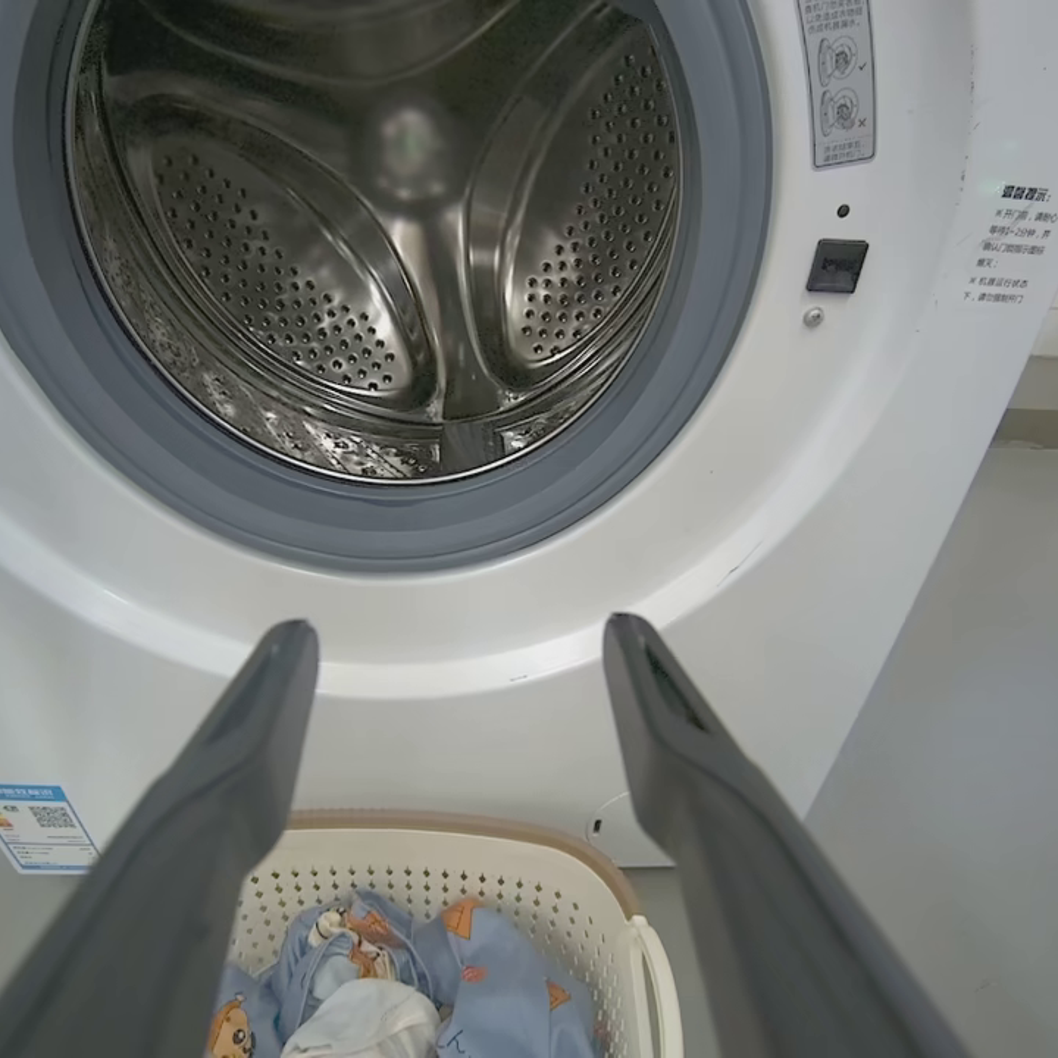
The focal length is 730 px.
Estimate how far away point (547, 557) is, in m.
0.382
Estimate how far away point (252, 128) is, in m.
0.542
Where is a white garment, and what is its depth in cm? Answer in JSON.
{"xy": [400, 1019], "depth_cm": 38.6}
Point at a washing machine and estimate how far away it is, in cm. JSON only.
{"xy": [400, 394], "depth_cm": 66.6}
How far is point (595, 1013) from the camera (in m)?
0.427
